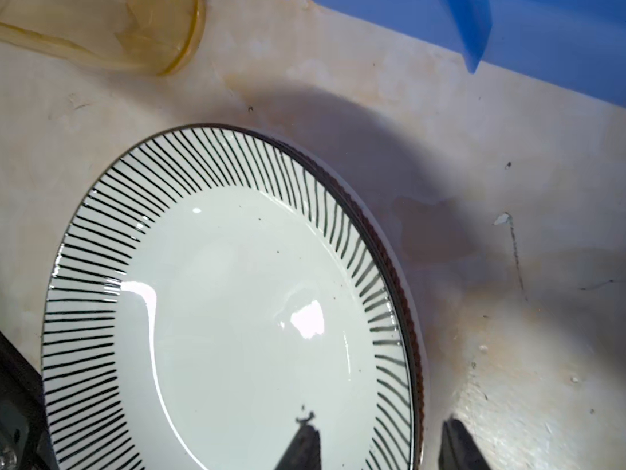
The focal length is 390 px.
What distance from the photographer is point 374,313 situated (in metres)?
0.167

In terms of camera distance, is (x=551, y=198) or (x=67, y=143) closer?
(x=551, y=198)

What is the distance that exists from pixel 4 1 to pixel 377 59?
147mm

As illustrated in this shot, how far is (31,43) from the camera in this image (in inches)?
7.44

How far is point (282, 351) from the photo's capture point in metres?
0.203

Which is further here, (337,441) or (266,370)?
(266,370)

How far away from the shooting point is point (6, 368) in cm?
33.7

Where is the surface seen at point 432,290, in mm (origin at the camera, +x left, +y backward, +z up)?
(-54, -165, -23)

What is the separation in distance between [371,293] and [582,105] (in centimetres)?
11.1

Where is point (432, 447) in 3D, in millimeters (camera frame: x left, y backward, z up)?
(-54, -167, -88)

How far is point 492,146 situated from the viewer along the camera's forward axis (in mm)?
150

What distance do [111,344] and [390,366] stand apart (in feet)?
0.546

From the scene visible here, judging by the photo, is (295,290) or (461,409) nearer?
(461,409)

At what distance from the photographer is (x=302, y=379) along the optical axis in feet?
0.643

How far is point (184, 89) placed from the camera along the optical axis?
241 mm

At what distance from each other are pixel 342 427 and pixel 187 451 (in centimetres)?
9.9

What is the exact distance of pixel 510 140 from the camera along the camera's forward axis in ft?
0.480
